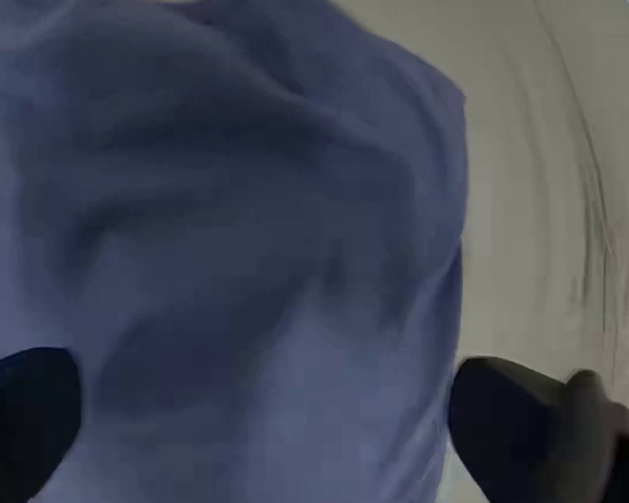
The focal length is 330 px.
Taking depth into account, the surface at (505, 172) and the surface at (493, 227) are three centimetres apart.
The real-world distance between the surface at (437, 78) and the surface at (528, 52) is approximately ten centimetres.
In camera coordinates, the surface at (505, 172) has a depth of sixteen centimetres.
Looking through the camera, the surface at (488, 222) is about sixteen centimetres away.
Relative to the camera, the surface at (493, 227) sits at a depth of sixteen centimetres.
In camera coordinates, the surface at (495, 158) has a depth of sixteen centimetres.
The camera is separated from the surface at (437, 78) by sixteen centimetres.
